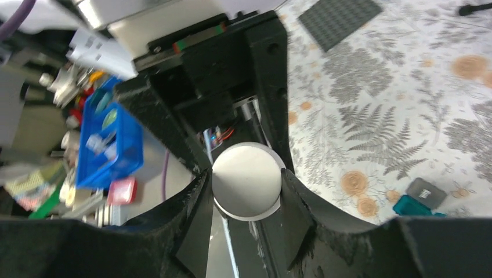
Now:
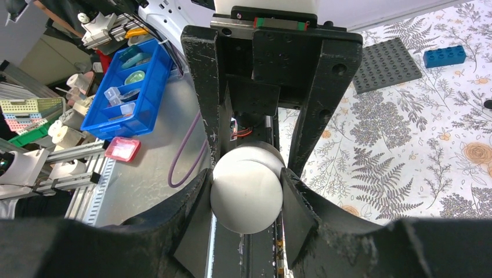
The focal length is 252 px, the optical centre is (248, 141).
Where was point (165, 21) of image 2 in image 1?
[100, 56]
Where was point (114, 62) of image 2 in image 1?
[86, 111]
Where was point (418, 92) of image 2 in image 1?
[384, 27]
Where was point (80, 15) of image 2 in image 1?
[41, 80]
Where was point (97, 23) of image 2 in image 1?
[60, 81]
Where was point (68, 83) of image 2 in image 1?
[62, 145]
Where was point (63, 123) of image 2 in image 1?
[70, 184]
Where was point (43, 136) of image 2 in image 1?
[57, 204]
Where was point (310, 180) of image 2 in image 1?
[306, 159]
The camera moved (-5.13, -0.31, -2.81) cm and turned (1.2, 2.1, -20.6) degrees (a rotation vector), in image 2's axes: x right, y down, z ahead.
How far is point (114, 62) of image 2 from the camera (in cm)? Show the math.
Same point in image 1: (86, 111)
Lens distortion: small
Without the rotation = (86, 111) rotated by (-1.2, -2.1, 20.6) degrees = (94, 58)
Disparity in x = 94 - 114 = -20 px
Pixels from centre = 94 - 248 = -154 px
Depth = (focal length × move right - pixels from centre × move ahead) / disparity = (252 × (-5.13) - (-154) × (-2.81)) / (-20) = (-1292.76 - 432.74) / (-20) = -1725.5 / (-20) = 86.3 cm
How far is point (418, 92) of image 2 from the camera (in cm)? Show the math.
Same point in image 1: (384, 27)
Lens distortion: small
Without the rotation = (384, 27) rotated by (-1.2, -2.1, 20.6) degrees = (401, 87)
Disparity in x = 401 - 418 = -17 px
Pixels from centre = 401 - 248 = 153 px
Depth = (focal length × move right - pixels from centre × move ahead) / disparity = (252 × (-5.13) - 153 × (-2.81)) / (-17) = (-1292.76 - (-429.93)) / (-17) = -862.83 / (-17) = 50.8 cm
